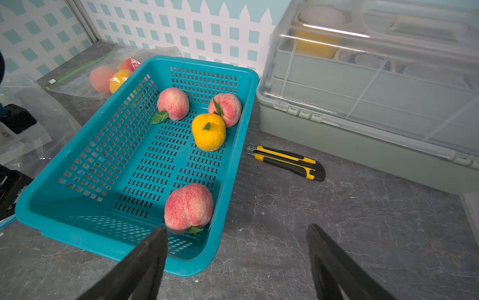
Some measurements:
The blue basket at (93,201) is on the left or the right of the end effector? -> left
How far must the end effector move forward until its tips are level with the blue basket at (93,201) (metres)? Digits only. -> 0.154
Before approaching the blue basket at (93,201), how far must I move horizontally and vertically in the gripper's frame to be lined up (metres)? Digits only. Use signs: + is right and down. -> -0.248, 0.123
